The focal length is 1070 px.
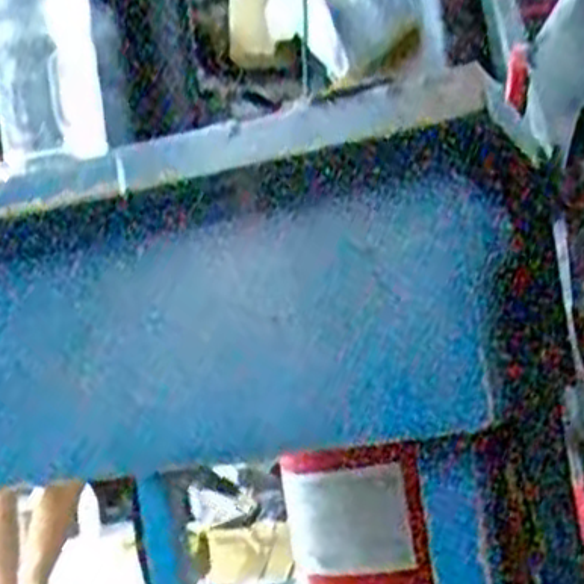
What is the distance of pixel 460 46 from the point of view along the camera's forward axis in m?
1.774

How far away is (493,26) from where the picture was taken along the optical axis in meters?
1.571

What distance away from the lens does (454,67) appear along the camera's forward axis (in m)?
1.825

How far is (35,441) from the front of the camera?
2.690 feet

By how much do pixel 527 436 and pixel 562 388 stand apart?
3.93 inches

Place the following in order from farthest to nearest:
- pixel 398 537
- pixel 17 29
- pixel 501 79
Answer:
pixel 501 79 > pixel 398 537 > pixel 17 29

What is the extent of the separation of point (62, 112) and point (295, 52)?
182.6 cm

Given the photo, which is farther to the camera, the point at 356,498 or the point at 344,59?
the point at 344,59

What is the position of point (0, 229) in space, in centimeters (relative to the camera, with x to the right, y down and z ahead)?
(-21.4, -4.6, 79.8)

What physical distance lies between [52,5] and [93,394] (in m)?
0.323

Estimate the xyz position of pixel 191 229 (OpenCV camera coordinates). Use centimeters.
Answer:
(-6.6, -4.2, 71.2)

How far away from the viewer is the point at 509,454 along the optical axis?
1429mm

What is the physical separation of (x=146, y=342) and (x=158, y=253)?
7.0cm

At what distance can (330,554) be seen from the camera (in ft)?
4.571

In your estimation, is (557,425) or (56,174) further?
(557,425)

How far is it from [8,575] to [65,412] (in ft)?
6.752

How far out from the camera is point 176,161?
728mm

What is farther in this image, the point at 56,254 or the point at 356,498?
the point at 356,498

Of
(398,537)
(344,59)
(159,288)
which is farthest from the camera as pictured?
(344,59)

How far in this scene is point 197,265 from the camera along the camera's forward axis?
71.7cm

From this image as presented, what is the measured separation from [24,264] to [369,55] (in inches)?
62.32

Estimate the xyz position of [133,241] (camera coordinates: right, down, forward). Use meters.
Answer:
(-0.109, -0.035, 0.742)

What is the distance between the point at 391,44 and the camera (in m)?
2.139
